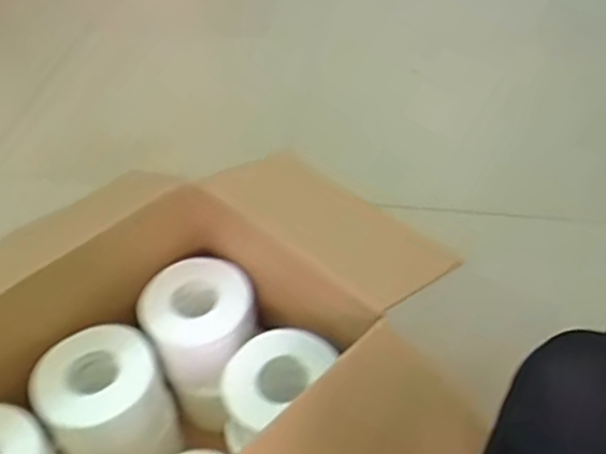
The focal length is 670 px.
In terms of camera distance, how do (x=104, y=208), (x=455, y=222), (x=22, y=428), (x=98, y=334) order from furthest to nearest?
1. (x=455, y=222)
2. (x=104, y=208)
3. (x=98, y=334)
4. (x=22, y=428)

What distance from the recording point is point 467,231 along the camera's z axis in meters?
1.138

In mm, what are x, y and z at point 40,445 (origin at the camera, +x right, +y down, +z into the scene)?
(-269, 224, 675)

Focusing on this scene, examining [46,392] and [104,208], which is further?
[104,208]

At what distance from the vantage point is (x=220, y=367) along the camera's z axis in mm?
778

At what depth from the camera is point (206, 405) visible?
0.831m

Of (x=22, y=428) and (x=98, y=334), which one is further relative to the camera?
(x=98, y=334)

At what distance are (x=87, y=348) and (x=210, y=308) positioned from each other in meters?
0.144

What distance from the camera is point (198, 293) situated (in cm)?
78.7

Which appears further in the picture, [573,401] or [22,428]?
[22,428]

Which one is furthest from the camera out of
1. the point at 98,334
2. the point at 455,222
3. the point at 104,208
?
the point at 455,222

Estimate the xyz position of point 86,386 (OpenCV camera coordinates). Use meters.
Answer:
(-0.234, 0.173, 0.715)

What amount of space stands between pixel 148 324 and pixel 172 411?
0.401 feet

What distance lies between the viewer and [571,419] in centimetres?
46.6

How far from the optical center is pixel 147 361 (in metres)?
0.746

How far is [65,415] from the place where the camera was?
0.692 meters

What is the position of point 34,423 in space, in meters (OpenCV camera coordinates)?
(-0.280, 0.205, 0.688)

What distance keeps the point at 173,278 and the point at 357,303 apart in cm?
24.9

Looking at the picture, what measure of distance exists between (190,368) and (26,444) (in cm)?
19.1

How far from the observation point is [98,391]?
2.334ft

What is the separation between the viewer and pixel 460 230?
3.716 ft

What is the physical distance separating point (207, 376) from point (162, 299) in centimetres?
10.5

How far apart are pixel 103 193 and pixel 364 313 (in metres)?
0.434
